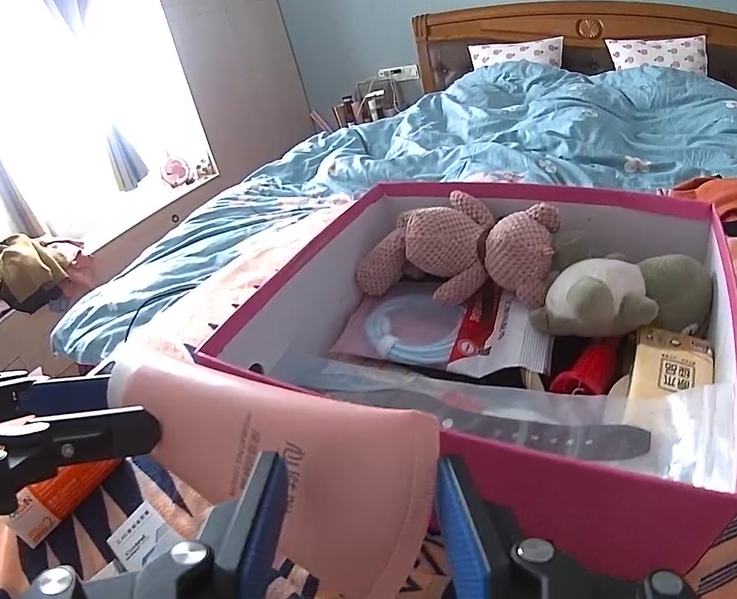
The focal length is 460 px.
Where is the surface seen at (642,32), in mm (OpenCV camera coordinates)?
(1127, -1145, 1406)

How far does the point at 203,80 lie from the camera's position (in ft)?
7.27

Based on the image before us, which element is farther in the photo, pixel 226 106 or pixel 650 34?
pixel 226 106

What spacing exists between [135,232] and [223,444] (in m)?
2.35

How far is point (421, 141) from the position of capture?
137.8cm

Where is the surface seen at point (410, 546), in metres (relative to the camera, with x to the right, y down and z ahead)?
(0.012, 0.067, 0.111)

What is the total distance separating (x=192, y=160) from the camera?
244.3 cm

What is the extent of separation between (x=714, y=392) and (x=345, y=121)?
2.51 m

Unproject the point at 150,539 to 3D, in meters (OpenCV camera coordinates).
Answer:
(-0.146, 0.157, 0.249)

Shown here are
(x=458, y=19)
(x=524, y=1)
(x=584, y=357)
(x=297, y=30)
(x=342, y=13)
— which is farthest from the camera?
(x=297, y=30)

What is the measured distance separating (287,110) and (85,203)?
4.461ft

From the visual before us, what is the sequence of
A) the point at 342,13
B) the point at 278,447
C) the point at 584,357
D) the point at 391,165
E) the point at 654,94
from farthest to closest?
the point at 342,13
the point at 654,94
the point at 391,165
the point at 584,357
the point at 278,447

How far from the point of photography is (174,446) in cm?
15.1

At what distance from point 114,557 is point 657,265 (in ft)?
1.43

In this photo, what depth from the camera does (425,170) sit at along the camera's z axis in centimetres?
108.7

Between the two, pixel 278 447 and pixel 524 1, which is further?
pixel 524 1

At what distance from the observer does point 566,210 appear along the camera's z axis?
0.33 m

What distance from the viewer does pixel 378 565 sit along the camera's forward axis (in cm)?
11.0

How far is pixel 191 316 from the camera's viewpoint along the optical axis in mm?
528

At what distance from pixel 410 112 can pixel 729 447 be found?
166.5cm

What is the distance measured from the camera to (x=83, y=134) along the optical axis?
1979 mm

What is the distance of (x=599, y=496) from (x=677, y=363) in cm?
12.1
